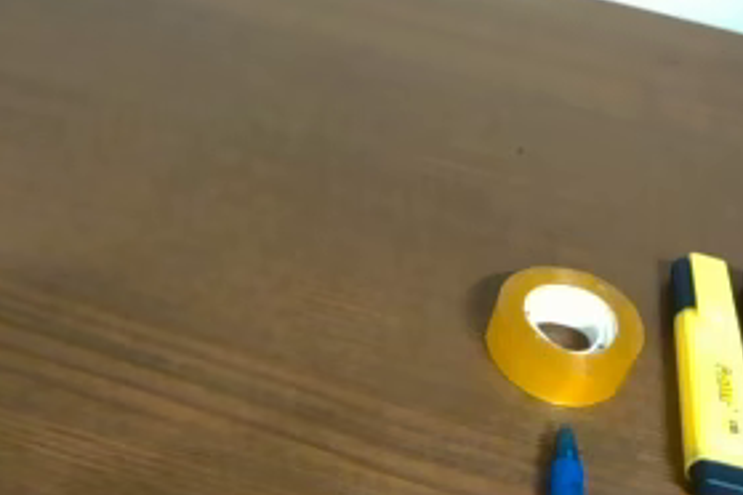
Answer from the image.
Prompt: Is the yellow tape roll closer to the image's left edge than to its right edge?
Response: no

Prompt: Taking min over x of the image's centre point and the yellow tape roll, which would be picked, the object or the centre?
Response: the centre

